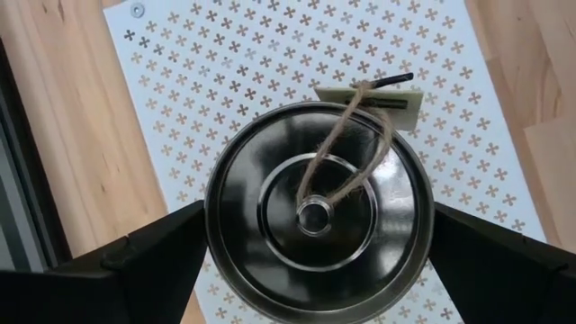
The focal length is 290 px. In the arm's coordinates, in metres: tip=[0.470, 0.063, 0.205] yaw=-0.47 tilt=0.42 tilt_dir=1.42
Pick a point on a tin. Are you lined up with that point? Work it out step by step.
Tin: at (315, 216)
Going straight down, the gripper lands at: (317, 215)
Gap right in the picture: about 0.000 m
Gap up in the picture: about 0.004 m
Picture right, in the arm's axes = (cos(yaw), sin(yaw)) = (cos(-0.47), sin(-0.47)) = (0.892, -0.453)
Picture up, in the arm's axes = (-sin(yaw), cos(yaw)) = (0.453, 0.892)
Move = gap right * picture right + gap up * picture up = 0.000 * (0.892, -0.453) + 0.004 * (0.453, 0.892) = (0.002, 0.004) m
New position = tip + move = (0.470, 0.063) + (0.002, 0.004) = (0.472, 0.067) m
Distance to move = sqrt(0.002^2 + 0.004^2) = 0.004 m
Lined up (within 0.02 m)? 0.004 < 0.02, so yes
